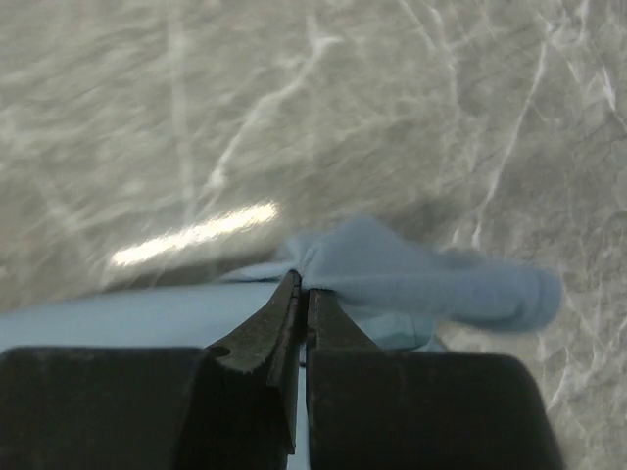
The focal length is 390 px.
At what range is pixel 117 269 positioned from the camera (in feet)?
1.119

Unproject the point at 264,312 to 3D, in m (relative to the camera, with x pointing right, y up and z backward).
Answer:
(-0.015, -0.021, -0.100)

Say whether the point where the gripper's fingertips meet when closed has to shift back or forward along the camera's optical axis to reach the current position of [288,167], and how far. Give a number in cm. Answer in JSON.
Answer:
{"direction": "forward", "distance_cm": 16.6}

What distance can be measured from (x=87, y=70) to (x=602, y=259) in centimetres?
44.9

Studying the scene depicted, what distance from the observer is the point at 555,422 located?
0.307 meters

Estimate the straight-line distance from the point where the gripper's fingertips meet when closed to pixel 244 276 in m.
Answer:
0.187

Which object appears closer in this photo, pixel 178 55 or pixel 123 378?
pixel 123 378

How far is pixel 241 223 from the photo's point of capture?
324 mm

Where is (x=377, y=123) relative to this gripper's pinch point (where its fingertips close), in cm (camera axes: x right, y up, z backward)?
(5.0, 10.5, -15.5)

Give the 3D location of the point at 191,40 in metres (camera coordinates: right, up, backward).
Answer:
(-0.107, 0.159, -0.316)

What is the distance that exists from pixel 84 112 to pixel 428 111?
292 mm

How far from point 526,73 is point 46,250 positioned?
0.432 metres

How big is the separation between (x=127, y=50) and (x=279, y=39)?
13.1 cm

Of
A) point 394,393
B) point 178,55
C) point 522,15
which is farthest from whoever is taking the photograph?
point 178,55

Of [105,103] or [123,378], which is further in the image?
[105,103]

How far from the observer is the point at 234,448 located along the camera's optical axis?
0.046 metres

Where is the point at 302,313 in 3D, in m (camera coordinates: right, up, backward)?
(-0.005, -0.022, -0.107)

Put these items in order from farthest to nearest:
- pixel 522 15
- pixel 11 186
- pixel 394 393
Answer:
pixel 11 186 > pixel 522 15 > pixel 394 393

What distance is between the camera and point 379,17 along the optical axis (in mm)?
298

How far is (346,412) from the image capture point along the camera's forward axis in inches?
1.19

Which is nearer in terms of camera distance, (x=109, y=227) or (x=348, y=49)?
(x=348, y=49)

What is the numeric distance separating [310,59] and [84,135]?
0.679 feet

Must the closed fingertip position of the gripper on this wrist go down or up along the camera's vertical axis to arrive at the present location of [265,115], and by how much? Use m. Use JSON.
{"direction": "up", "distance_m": 0.115}

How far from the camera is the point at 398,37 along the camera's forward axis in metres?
0.297

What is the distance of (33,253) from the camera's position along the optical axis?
1.146 ft

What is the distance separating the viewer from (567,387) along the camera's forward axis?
30.4 cm

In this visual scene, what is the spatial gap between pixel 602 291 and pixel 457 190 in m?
0.137
